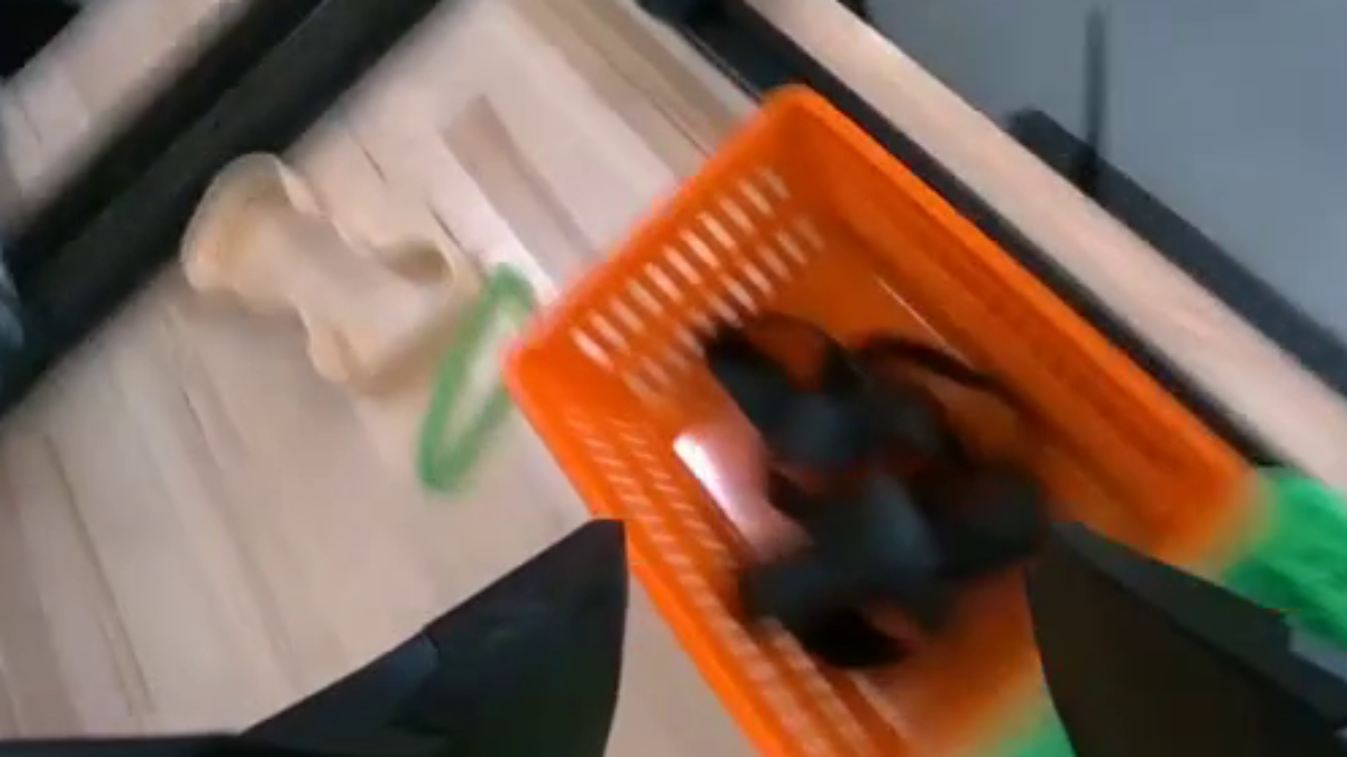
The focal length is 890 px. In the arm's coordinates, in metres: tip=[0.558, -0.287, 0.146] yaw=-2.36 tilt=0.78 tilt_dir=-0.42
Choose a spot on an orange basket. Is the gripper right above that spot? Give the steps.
Orange basket: at (902, 539)
Going straight down, the gripper lands at: (969, 648)
Offset right in the picture ~ -0.011 m
Offset up in the picture ~ 0.025 m
Picture right, in the arm's axes = (cos(yaw), sin(yaw)) = (cos(-2.36), sin(-2.36)) = (-0.710, -0.704)
Picture up, in the arm's axes = (-sin(yaw), cos(yaw)) = (0.704, -0.710)
Move = offset right * picture right + offset up * picture up = -0.011 * (-0.710, -0.704) + 0.025 * (0.704, -0.710) = (0.025, -0.010) m
Target = tip + move = (0.558, -0.287) + (0.025, -0.010) = (0.583, -0.297) m
Length of the move = sqrt(0.025**2 + (-0.010)**2) = 0.027 m
Lined up (within 0.02 m)? 0.027 >= 0.02, so no
